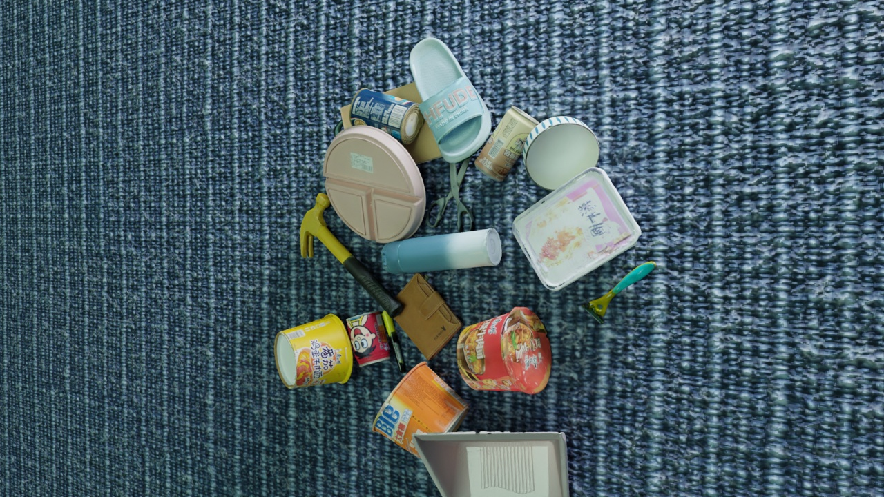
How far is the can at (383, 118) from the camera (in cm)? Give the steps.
Edges: (352, 100), (421, 126)
Physical size ~ 13.2 cm
Apparent size = sqrt((421 - 352)**2 + (126 - 100)**2) = 74 px
Focal length ~ 630 px
Distance = focal length * physical size / apparent size = 630 * 13.2 / 74 = 112.4 cm
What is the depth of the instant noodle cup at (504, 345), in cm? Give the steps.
Edges: (456, 350), (550, 350)
Physical size ~ 15.3 cm
Apparent size = 550 - 456 = 94 px
Distance = focal length * physical size / apparent size = 630 * 15.3 / 94 = 102.5 cm
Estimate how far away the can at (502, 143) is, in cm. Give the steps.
Edges: (527, 113), (486, 175)
Physical size ~ 12.3 cm
Apparent size = sqrt((527 - 486)**2 + (175 - 113)**2) = 74 px
Distance = focal length * physical size / apparent size = 630 * 12.3 / 74 = 104.7 cm
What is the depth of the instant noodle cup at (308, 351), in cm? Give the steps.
Edges: (273, 349), (352, 350)
Physical size ~ 15.0 cm
Apparent size = sqrt((352 - 273)**2 + (350 - 349)**2) = 79 px
Distance = focal length * physical size / apparent size = 630 * 15.0 / 79 = 119.6 cm
